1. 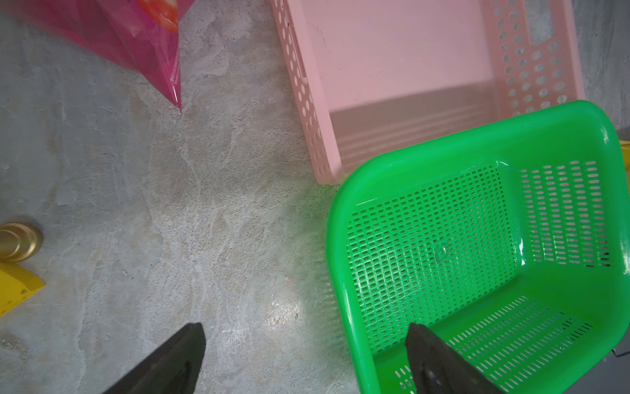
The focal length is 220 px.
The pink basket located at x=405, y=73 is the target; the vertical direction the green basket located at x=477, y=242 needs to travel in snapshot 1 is up.
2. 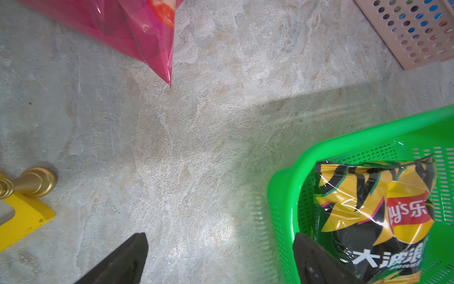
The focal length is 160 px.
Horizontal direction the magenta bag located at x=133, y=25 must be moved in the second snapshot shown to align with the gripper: right.
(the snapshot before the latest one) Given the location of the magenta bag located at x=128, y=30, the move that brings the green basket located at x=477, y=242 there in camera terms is 13.8in left, 5.9in up and 7.1in back.
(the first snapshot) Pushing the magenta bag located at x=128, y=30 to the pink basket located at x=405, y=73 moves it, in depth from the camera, farther
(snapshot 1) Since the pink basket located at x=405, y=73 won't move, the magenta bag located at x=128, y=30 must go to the right in the image to meet it.
